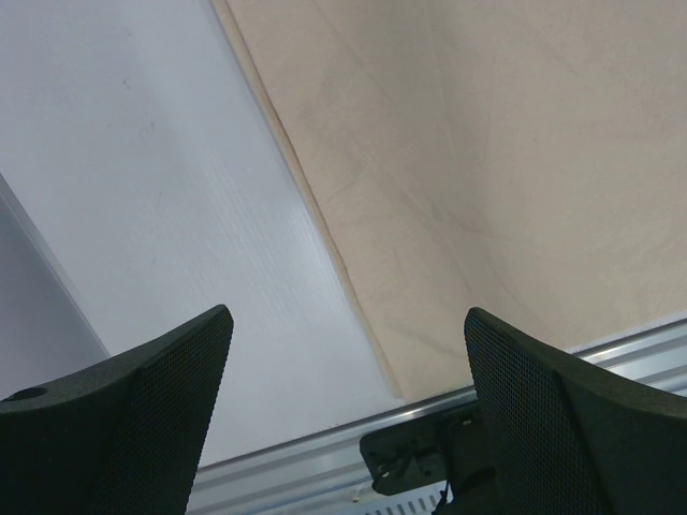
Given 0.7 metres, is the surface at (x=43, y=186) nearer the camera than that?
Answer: Yes
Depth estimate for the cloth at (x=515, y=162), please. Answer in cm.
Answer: 29.8
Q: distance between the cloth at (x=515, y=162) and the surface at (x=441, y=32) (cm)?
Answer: 10.2
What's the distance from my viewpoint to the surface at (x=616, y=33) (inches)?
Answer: 10.6
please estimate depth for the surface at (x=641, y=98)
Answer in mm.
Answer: 284
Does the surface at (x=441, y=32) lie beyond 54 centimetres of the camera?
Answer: No
